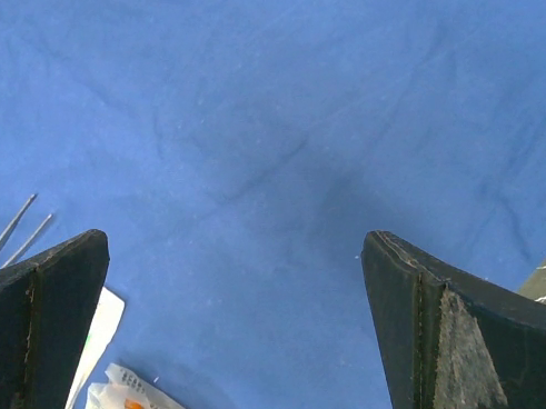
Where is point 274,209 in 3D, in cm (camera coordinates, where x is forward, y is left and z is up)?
(26.4, -0.1, -0.3)

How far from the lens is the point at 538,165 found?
23.9cm

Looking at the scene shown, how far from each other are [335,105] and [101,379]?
9.05 inches

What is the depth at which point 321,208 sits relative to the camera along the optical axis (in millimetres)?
259

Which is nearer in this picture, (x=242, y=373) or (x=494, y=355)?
(x=494, y=355)

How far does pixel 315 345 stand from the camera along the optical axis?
0.262 metres

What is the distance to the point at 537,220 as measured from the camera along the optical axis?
24.0 centimetres

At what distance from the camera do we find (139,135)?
0.910 feet

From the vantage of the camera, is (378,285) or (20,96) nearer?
(378,285)

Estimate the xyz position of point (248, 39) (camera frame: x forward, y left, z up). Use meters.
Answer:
(0.264, 0.015, 0.101)

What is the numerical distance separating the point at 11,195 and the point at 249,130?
0.569ft

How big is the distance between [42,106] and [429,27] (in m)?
0.252

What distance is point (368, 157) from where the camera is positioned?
0.833 ft

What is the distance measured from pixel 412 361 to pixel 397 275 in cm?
2.2

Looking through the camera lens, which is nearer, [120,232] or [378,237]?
[378,237]

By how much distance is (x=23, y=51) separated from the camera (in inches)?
11.44

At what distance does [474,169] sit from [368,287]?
0.446 ft

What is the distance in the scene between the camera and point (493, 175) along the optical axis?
0.798ft

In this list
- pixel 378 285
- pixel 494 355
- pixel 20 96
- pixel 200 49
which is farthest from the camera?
pixel 20 96

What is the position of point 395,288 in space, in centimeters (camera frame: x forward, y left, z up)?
(11.9, -3.3, -2.2)

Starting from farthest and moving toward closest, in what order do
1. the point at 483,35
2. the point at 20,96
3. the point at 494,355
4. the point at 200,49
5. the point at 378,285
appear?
the point at 20,96 > the point at 200,49 > the point at 483,35 > the point at 378,285 > the point at 494,355

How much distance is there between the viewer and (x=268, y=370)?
0.876 ft
